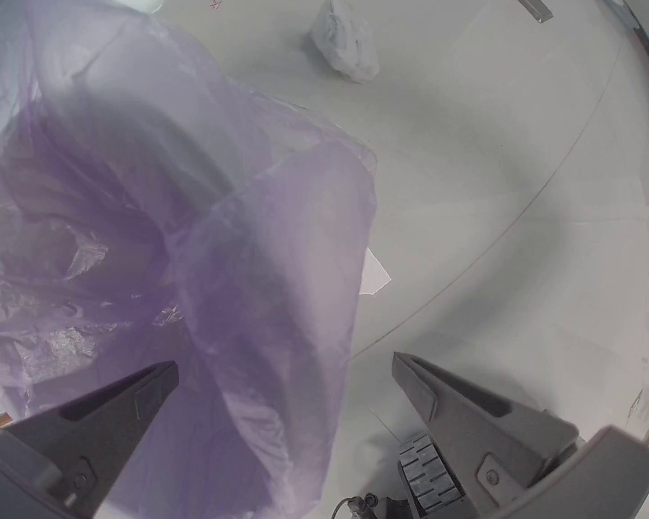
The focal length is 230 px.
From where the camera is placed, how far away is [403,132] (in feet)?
0.915

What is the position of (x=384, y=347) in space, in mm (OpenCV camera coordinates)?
(85, 120, 311)

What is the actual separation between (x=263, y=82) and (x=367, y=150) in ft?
0.554

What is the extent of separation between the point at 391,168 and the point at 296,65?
0.192m

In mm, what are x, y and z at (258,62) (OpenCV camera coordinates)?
(-83, -274, 252)

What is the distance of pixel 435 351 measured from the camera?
31.8 centimetres

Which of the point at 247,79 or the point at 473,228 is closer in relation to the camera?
the point at 247,79

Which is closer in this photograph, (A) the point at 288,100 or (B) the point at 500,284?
(A) the point at 288,100

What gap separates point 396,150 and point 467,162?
10.8 cm

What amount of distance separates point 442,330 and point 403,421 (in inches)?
6.42

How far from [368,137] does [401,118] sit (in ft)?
0.181

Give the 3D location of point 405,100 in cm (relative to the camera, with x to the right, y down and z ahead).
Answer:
(11.6, -21.2, 27.3)

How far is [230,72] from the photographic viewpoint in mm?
251

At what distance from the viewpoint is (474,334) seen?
1.050ft

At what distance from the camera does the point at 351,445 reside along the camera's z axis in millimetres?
330

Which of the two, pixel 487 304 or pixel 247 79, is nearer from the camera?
pixel 247 79

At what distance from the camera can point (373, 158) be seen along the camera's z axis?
0.280 metres

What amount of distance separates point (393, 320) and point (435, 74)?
357 mm

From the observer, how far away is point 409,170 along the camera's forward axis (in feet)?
0.937

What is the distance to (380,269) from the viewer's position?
29.8 centimetres

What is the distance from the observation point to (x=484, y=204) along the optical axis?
0.299 metres
